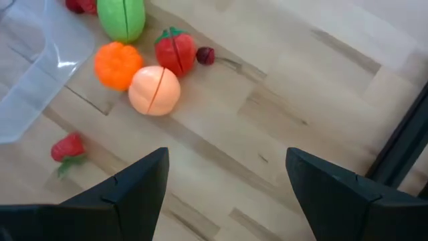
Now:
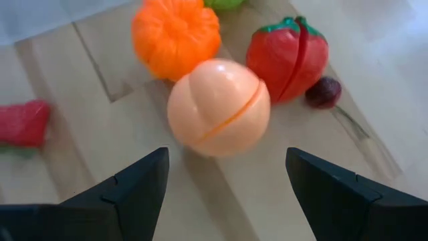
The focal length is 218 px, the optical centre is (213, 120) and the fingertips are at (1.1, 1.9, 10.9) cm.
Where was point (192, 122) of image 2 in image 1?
[142, 102]
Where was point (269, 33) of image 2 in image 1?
[158, 43]
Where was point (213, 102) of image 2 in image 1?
[146, 90]
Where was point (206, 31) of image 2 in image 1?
[131, 58]
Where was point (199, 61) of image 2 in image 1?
[134, 74]
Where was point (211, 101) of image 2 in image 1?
[145, 90]
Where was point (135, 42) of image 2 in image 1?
[101, 80]
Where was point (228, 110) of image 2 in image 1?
[153, 89]
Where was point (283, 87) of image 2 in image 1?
[178, 65]
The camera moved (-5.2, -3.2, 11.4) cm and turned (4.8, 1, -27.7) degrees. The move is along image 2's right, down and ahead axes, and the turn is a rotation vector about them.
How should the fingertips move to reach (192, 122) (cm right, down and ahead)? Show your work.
Same point in image 1: (142, 102)
Lens distortion: small
With the camera's turn undone = (142, 102) rotated by (-4.8, -1, 27.7) degrees = (151, 88)
Shift in x = 151 - 192 = -41 px
Pixels from centre = 151 - 213 = -62 px
Depth = (focal length * move right - pixels from centre * move ahead) / shift = (218 * (-5.2) - (-62) * 11.4) / (-41) = (-1133.6 - (-706.8)) / (-41) = -426.8 / (-41) = 10.4 cm
Right of the camera = (x - centre x) * depth / focal length = (192 - 213) * 10.4 / 218 = -1.0 cm
Down from the camera = (y - centre y) * depth / focal length = (122 - 120) * 10.4 / 218 = 0.1 cm
Offset = (right, down, depth) - fingertips = (-1.0, 0.1, 10.4) - (1.1, 1.9, 10.9) = (-2.1, -1.8, -0.5) cm
If I closed now, would that point be between the fingertips? no
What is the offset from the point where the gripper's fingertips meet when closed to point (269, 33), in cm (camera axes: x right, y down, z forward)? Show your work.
Same point in image 1: (158, 43)
Lens distortion: small
With the camera's turn undone = (158, 43) rotated by (-4.8, -1, 27.7) degrees = (193, 45)
Shift in x = 193 - 269 = -76 px
Pixels from centre = 193 - 213 = -20 px
Depth = (focal length * move right - pixels from centre * move ahead) / shift = (218 * (-5.2) - (-20) * 11.4) / (-76) = (-1133.6 - (-228)) / (-76) = -905.6 / (-76) = 11.9 cm
Right of the camera = (x - centre x) * depth / focal length = (269 - 213) * 11.9 / 218 = 3.1 cm
Down from the camera = (y - centre y) * depth / focal length = (33 - 120) * 11.9 / 218 = -4.7 cm
Offset = (right, down, depth) - fingertips = (3.1, -4.7, 11.9) - (1.1, 1.9, 10.9) = (2.0, -6.6, 1.0) cm
If I closed now, would that point be between the fingertips? no
